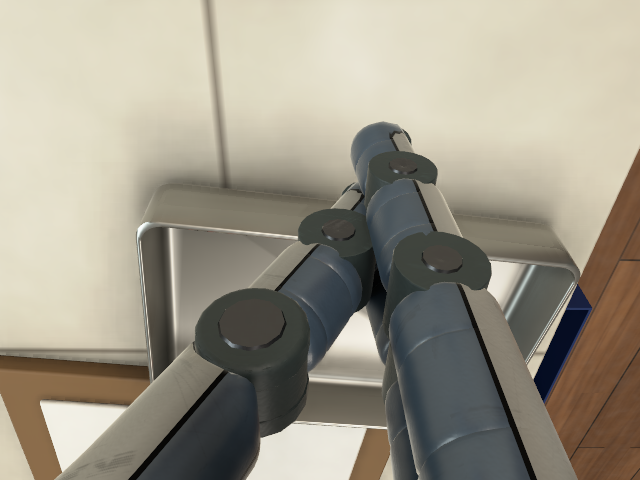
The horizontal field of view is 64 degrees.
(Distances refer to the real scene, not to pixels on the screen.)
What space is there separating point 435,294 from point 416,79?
161 millimetres

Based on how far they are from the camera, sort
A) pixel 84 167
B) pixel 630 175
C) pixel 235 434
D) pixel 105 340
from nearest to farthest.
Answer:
pixel 235 434 < pixel 84 167 < pixel 105 340 < pixel 630 175

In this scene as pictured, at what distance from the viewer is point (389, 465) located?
40.2 cm

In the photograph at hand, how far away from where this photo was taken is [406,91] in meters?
0.215

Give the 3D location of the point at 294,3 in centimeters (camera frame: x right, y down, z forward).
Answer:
(-1.0, -8.9, 19.3)

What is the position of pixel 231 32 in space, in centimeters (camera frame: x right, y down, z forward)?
(-3.4, -8.1, 19.9)

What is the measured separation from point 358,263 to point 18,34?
18.3 cm

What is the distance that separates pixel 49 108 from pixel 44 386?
184 mm

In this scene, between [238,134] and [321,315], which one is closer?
[321,315]

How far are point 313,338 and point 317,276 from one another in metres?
0.011

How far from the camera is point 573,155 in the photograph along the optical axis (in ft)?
0.770

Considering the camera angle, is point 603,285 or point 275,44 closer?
point 275,44

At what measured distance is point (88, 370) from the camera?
12.31 inches

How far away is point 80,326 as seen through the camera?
0.983ft

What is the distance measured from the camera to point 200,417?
0.210 feet

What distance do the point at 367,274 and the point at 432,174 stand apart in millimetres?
23

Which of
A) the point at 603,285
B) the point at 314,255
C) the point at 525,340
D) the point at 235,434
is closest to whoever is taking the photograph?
the point at 235,434

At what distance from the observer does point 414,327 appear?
0.069m

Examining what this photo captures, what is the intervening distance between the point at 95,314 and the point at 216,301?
0.800 ft

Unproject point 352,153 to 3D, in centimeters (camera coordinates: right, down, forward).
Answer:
(0.7, -1.9, 11.5)

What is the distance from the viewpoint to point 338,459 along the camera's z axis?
1.197 ft

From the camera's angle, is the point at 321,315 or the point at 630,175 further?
the point at 630,175

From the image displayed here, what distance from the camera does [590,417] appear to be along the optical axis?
6.410 feet
